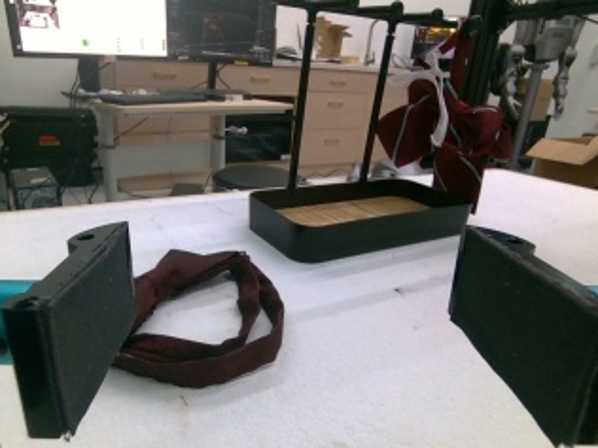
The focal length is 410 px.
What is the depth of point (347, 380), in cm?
19.5
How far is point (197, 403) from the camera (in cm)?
17.7
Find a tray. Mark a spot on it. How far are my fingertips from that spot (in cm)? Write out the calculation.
Where the fingertips would meet: pixel (286, 254), depth ~ 11.4 cm
Tray: pixel (299, 225), depth ~ 30.2 cm
Forward = object depth - fingertip depth = 30.2 - 11.4 = 18.8 cm
Right of the fingertips ~ 2.5 cm
Down from the fingertips ~ -0.8 cm
Total distance = sqrt(forward**2 + right**2 + down**2) = sqrt(18.8**2 + 2.5**2 + (-0.8)**2) = 19.0 cm
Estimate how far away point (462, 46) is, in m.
0.366
